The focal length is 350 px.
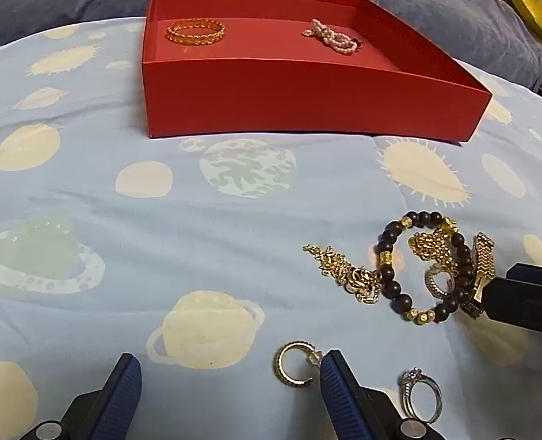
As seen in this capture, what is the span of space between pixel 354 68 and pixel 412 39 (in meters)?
0.17

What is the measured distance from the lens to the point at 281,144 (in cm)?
20.9

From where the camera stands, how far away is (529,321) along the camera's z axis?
11.5 centimetres

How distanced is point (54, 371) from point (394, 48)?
1.280 ft

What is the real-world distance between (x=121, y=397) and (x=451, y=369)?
134 millimetres

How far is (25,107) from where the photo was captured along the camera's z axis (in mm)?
209

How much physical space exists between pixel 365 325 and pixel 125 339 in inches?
3.83

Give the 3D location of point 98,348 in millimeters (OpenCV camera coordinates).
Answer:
(-64, 47, 115)

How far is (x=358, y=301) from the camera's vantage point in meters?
0.15

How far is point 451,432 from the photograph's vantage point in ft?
0.38

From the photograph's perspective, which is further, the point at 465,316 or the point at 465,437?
the point at 465,316

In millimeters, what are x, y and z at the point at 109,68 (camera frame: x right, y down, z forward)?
(-127, -129, 253)

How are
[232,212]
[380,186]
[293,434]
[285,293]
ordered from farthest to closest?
1. [380,186]
2. [232,212]
3. [285,293]
4. [293,434]

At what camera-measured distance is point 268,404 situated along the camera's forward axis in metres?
0.11

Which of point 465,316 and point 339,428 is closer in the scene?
point 339,428

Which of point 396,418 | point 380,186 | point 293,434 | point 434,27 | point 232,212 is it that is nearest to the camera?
point 396,418

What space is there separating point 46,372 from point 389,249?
160mm

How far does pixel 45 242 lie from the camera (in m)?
0.14

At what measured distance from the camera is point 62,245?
0.462 ft

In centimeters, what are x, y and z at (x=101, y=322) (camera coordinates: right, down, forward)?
(-6.5, 3.8, 12.2)

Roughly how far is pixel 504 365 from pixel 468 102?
17.8 cm

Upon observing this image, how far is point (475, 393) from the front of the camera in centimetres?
12.7

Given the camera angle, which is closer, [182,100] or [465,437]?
[465,437]
